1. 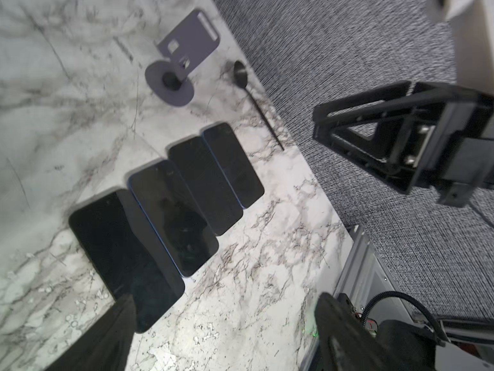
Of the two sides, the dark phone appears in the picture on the left.
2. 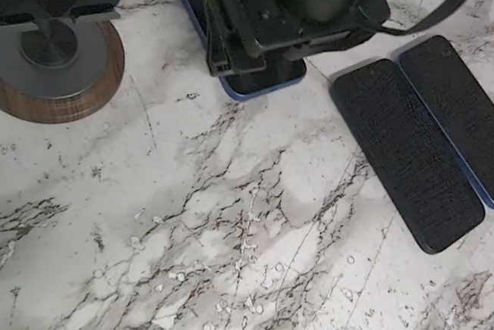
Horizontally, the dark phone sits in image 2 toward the right.
